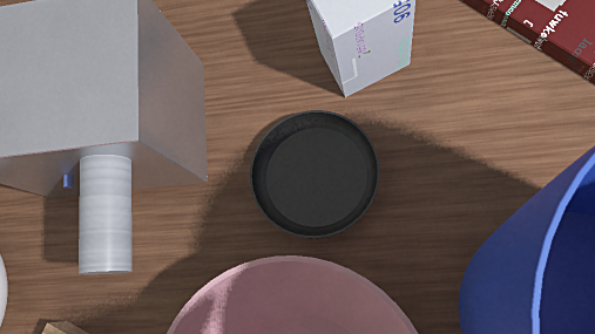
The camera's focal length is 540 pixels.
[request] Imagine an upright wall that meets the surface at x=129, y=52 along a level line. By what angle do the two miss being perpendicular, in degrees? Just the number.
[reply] 0
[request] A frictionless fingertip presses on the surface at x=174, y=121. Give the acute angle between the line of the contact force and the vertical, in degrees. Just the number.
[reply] 90
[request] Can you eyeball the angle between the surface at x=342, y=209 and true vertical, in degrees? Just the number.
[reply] 89
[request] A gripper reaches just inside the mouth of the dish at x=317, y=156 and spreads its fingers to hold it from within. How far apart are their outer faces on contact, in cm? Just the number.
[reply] 7.2
